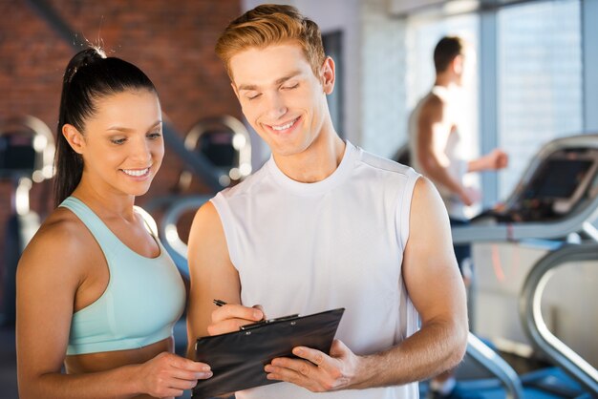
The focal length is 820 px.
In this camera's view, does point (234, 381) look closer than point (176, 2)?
Yes

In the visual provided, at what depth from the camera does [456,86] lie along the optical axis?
3.86 meters

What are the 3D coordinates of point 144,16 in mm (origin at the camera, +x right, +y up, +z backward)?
(-1457, 1727, -7789)

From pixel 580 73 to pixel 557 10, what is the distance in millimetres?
481

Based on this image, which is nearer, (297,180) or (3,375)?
(297,180)

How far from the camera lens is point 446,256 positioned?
1521 mm

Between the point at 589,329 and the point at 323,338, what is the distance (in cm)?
340

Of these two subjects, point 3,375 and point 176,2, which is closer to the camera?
point 3,375

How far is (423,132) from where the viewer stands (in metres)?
3.75

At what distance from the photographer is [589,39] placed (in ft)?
17.2

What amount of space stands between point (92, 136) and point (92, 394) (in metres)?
0.49

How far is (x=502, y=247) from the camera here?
502 centimetres

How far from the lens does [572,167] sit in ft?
12.4

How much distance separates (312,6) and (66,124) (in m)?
6.18

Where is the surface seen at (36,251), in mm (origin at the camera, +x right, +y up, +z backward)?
(-458, -91, -1441)

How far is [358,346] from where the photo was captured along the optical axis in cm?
154

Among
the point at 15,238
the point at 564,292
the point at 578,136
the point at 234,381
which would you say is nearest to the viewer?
the point at 234,381

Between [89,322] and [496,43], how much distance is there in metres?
5.15

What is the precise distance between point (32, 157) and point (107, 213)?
16.3 feet

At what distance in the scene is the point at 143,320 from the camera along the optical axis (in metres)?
1.55

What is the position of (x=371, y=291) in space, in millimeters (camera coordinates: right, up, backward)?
(134, -171, -1532)

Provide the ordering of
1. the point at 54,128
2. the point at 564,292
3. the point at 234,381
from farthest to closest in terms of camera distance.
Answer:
the point at 54,128
the point at 564,292
the point at 234,381

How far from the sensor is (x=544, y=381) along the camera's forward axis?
14.1ft
